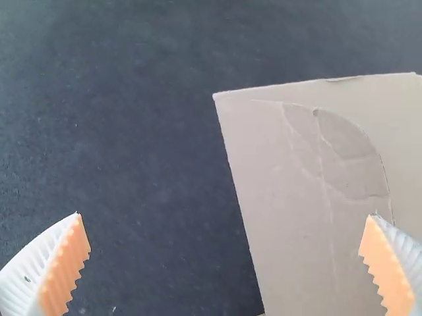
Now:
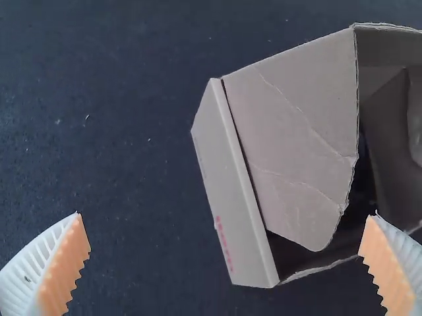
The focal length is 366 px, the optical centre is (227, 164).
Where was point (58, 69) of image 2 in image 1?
hidden
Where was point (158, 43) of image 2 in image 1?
[185, 216]
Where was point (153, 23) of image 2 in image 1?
[177, 187]
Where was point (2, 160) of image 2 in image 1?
out of view
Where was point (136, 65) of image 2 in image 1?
[163, 247]
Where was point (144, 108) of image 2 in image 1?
[176, 300]
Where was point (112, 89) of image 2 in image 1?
[138, 277]
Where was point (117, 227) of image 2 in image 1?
out of view
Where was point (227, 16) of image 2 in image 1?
hidden
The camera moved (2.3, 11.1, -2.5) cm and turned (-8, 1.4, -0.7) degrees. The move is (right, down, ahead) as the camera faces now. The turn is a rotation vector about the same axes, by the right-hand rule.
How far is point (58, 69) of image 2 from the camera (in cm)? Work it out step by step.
In image 1: hidden, so can't triangulate
Estimated depth ≈ 28.1 cm
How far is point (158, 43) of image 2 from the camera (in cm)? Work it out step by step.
In image 1: (185, 216)
Lens distortion: too large to triangulate
Estimated depth ≈ 31.2 cm
